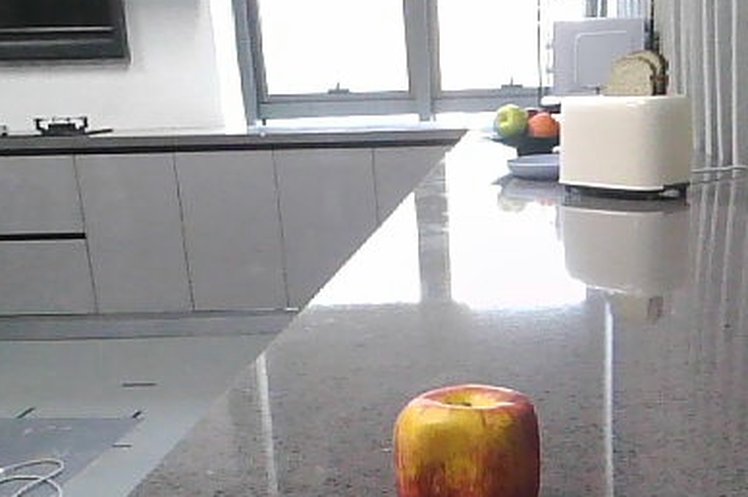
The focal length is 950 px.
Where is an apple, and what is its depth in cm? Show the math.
Location: (467, 459)
Opposite edges: (396, 475), (539, 451)
Apparent size = √((539 − 396)² + (475 − 451)²) = 145 px
True size ≈ 6.5 cm
Depth = focal length × true size ÷ apparent size = 950 × 6.5 ÷ 145 = 42.6 cm
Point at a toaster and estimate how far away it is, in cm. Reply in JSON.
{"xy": [623, 143], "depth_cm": 169.9}
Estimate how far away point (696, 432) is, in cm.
56.2
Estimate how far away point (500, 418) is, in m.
0.417
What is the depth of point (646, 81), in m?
1.733
